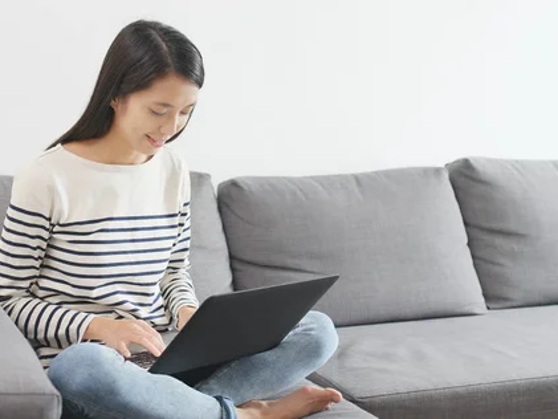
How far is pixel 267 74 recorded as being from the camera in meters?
2.92

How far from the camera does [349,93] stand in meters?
3.04

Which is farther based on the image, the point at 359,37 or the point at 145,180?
the point at 359,37

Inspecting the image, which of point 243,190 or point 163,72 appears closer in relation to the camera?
point 163,72

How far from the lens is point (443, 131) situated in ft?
10.4

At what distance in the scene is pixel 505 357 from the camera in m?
2.31

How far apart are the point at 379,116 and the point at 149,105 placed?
1.28 meters

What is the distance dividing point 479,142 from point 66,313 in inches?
67.4

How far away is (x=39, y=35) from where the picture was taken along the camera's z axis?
264 cm

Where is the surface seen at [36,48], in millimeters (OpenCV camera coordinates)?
(-592, -393, 2641)

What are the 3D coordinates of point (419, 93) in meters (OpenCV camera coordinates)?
(0.41, -0.33, 3.13)

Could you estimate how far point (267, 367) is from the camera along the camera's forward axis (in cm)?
189

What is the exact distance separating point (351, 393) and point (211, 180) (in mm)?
838

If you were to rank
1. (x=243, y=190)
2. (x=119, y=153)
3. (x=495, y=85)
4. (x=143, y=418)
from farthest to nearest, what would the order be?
(x=495, y=85), (x=243, y=190), (x=119, y=153), (x=143, y=418)

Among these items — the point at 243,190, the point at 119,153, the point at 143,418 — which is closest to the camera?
the point at 143,418

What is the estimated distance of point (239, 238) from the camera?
2.66 m

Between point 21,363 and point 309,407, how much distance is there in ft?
1.94

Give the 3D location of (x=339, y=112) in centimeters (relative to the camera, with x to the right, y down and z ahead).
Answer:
(17, -27, 303)

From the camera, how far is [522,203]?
292 centimetres

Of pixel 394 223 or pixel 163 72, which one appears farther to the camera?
pixel 394 223

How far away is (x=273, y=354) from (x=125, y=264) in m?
0.33

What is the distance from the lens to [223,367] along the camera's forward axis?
188 centimetres

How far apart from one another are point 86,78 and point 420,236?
0.93m
